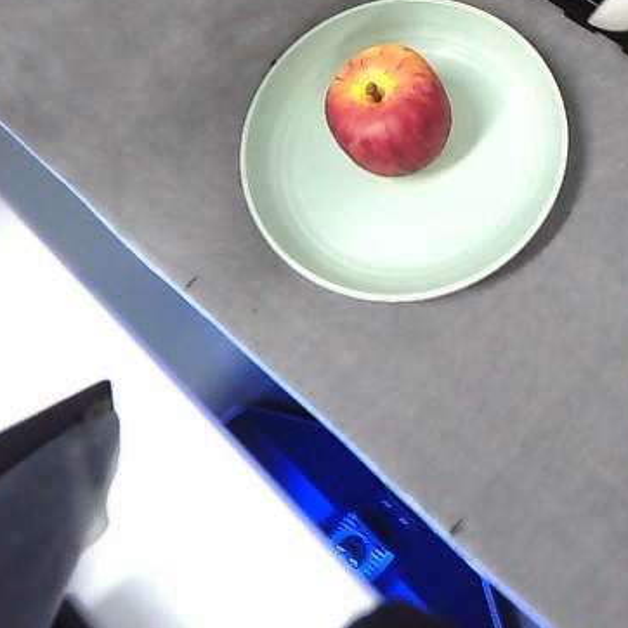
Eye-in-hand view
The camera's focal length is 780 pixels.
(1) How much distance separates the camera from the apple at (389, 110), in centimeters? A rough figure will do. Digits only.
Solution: 43
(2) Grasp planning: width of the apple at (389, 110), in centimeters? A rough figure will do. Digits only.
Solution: 7
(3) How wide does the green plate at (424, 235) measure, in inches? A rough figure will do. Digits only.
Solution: 8
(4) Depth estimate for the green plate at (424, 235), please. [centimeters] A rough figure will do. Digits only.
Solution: 48
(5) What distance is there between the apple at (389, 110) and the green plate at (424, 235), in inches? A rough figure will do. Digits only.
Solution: 3
